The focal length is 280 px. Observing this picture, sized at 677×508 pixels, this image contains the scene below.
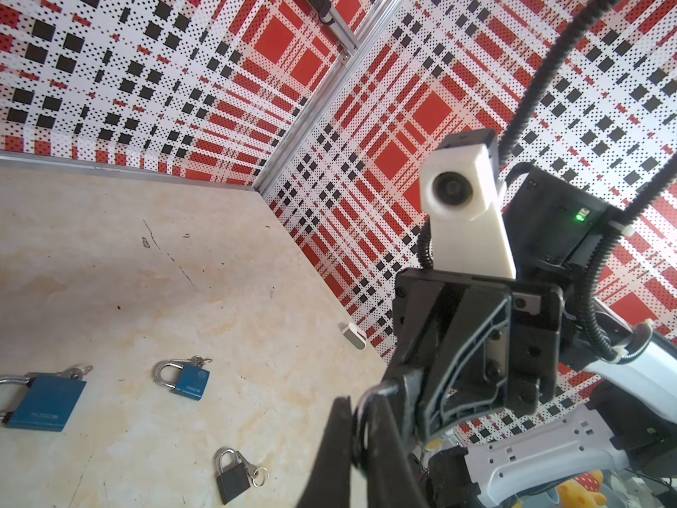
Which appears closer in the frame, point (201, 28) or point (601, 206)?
point (601, 206)

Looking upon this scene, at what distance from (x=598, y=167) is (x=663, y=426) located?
1.494 feet

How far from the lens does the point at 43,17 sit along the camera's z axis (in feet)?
1.297

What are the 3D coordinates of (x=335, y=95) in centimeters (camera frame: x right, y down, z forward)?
(-0.5, -40.6, 78.2)

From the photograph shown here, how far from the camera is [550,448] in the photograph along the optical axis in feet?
1.209

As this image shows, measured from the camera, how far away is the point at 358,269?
2.665 feet

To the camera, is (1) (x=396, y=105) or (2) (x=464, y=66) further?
(1) (x=396, y=105)

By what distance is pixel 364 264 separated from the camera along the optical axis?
80.2 cm

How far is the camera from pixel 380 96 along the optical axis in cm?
72.9

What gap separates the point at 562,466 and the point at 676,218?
0.500 metres

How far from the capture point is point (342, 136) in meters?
0.791

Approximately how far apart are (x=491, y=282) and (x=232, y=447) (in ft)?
1.272

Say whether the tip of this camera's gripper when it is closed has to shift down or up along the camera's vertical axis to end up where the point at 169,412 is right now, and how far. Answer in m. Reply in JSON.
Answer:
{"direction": "down", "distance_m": 0.130}

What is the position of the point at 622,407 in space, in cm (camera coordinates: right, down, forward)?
(35.7, 17.9, 33.3)

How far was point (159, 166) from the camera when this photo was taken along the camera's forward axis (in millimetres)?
663

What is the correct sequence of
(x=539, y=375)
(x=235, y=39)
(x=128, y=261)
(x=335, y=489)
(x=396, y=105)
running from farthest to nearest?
(x=396, y=105) > (x=235, y=39) > (x=128, y=261) > (x=539, y=375) > (x=335, y=489)

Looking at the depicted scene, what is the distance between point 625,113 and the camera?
514 mm

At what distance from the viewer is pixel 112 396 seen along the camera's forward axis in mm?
343

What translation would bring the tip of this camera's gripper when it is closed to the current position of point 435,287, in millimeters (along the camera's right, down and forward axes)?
(52, -31, 73)

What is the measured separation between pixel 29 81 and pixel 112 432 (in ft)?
1.522

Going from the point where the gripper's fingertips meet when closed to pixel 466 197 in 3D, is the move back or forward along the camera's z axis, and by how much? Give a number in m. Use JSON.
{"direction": "forward", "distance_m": 0.050}

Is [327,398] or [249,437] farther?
[327,398]

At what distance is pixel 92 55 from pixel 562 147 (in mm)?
849

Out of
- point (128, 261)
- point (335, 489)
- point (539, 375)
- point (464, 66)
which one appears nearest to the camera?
point (335, 489)

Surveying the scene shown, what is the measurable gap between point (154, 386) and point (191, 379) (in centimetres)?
4.0

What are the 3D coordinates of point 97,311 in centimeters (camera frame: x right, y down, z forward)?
(-30.4, 6.8, 38.9)

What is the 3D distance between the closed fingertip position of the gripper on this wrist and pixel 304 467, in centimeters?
41.5
